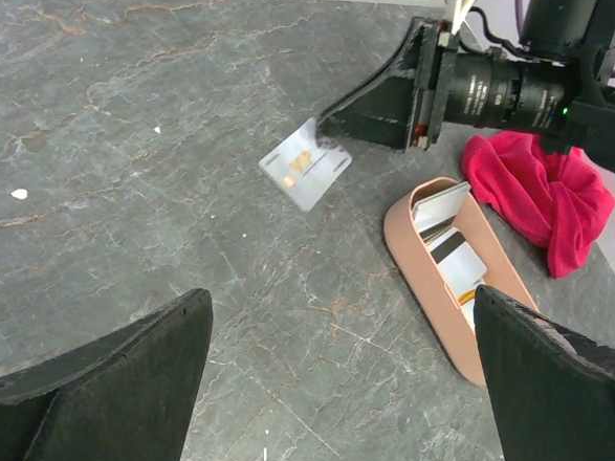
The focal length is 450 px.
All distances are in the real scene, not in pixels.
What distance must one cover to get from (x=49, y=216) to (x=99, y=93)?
0.097 meters

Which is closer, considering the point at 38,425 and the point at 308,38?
the point at 38,425

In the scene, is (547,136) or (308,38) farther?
(308,38)

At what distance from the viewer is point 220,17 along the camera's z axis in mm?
410

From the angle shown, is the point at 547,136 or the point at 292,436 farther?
the point at 547,136

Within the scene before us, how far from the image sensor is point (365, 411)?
0.328m

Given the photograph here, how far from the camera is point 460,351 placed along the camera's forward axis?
37.2 centimetres

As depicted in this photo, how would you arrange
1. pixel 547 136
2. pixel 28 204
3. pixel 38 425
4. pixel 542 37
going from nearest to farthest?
1. pixel 38 425
2. pixel 28 204
3. pixel 542 37
4. pixel 547 136

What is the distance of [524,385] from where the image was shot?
10.1 cm

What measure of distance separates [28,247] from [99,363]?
0.211 metres

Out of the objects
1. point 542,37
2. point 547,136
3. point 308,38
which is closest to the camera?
point 542,37

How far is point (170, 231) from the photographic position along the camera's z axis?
12.18 inches

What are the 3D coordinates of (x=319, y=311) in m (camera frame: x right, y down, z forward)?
(0.009, 0.062, 0.343)

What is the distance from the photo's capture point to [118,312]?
274 mm

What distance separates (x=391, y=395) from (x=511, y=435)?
24.9 cm

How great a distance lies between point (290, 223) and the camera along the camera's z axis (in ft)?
1.185

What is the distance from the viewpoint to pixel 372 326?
362mm

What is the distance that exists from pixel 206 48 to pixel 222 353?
250 mm

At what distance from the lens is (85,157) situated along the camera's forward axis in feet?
0.987

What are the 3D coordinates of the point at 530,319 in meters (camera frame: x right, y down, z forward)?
(0.054, 0.021, 0.104)

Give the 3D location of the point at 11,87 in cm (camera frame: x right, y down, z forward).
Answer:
(-18.1, -8.8, 29.5)

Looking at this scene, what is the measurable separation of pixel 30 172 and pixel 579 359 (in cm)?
29.8

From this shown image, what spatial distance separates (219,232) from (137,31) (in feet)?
0.557
